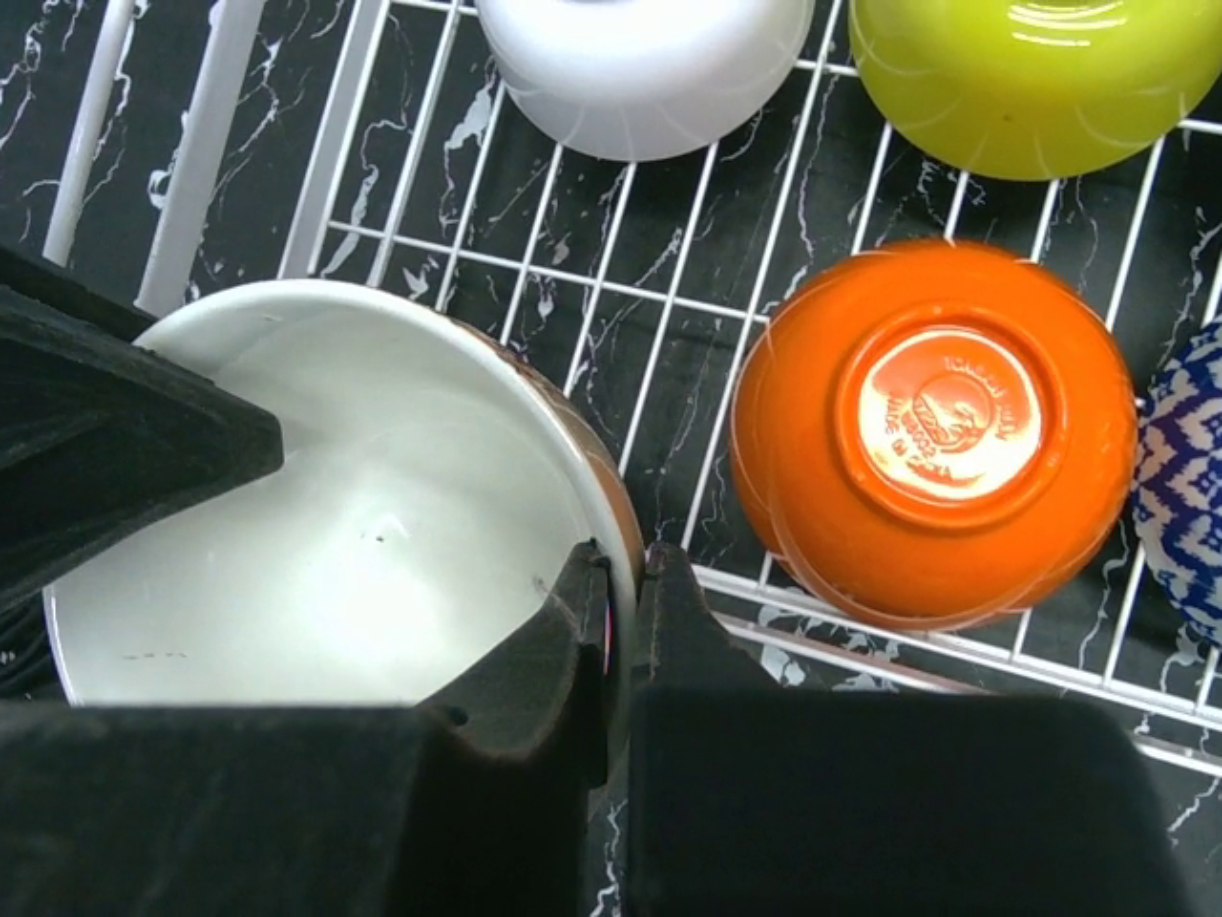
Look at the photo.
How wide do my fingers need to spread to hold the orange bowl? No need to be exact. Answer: 11 centimeters
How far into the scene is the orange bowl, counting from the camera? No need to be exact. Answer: 20 centimeters
